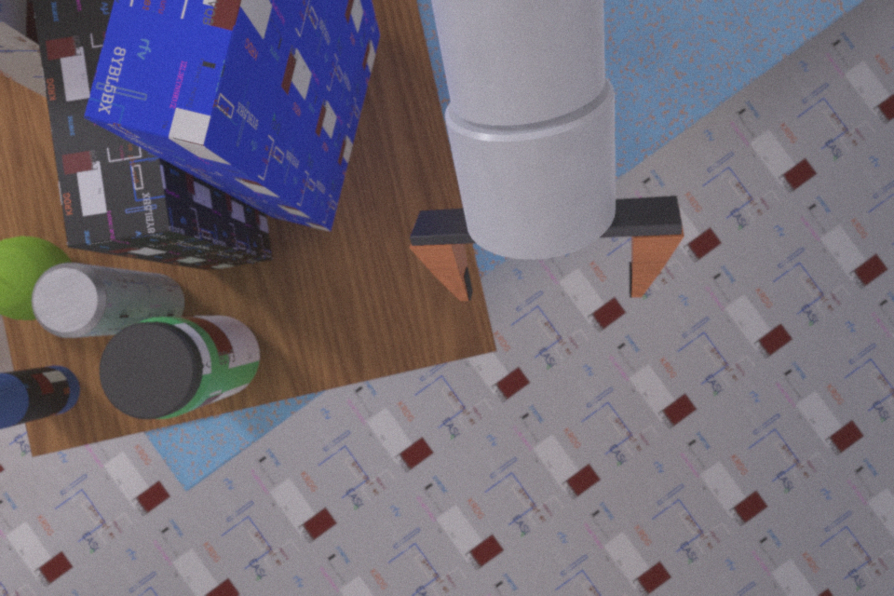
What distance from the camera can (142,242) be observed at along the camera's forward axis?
37.2cm

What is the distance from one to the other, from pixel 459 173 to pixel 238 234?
27.1 centimetres

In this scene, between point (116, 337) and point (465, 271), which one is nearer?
point (465, 271)

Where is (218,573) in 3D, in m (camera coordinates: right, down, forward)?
(-0.547, 0.658, 1.429)

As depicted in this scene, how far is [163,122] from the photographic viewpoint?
26.7cm

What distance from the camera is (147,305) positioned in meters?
0.482

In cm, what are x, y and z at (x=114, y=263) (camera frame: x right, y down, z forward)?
(-30.9, -3.2, 55.4)

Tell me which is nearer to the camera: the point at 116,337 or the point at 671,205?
the point at 671,205

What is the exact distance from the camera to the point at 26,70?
1.409ft

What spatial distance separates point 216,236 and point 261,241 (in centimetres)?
10.5

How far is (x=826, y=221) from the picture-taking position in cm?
144.3

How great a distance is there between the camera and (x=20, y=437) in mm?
1437

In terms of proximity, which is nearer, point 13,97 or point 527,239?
point 527,239

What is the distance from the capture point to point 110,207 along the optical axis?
351 millimetres

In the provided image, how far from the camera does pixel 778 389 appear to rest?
1435mm

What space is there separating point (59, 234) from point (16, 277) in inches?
3.12

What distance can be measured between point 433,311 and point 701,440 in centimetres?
112.8
